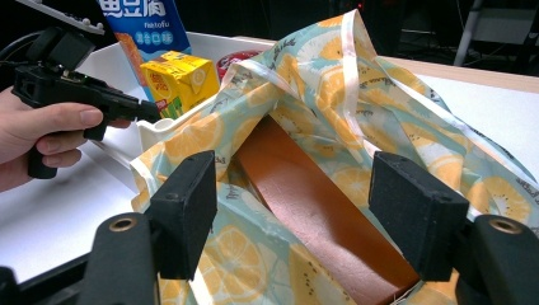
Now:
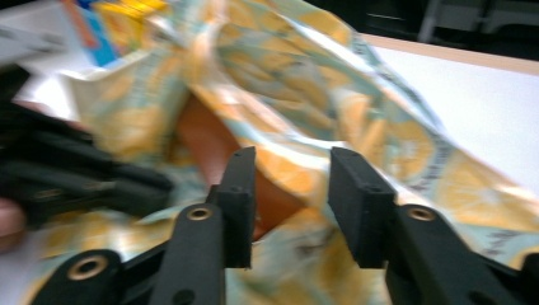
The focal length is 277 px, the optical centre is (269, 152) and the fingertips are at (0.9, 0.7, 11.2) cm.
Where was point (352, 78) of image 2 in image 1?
[440, 135]
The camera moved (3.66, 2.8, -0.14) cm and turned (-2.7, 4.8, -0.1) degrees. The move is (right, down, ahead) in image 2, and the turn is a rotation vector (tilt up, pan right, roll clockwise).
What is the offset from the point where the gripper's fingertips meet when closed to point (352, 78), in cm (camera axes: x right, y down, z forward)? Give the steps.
Same point in image 1: (440, 135)
Lens distortion: small
Corrected for the turn = (440, 135) rotated by (2.7, -4.8, 0.1) degrees = (410, 123)
Parallax in x = 410 − 352 = 58 px
Pixels from centre = 410 − 269 = 141 px
Depth = (focal length × move right − pixels from centre × move ahead) / parallax = (277 × 3.66 − 141 × (-0.14)) / 58 = (1013.82 − (-19.74)) / 58 = 1033.56 / 58 = 17.8 cm
Right of the camera = (x − centre x) × depth / focal length = (352 − 269) × 17.8 / 277 = 5.3 cm
Down from the camera = (y − centre y) × depth / focal length = (78 − 152) × 17.8 / 277 = -4.8 cm
Offset = (right, down, depth) − fingertips = (5.3, -4.8, 17.8) − (0.9, 0.7, 11.2) = (4.4, -5.5, 6.6) cm
Between the fingers? no
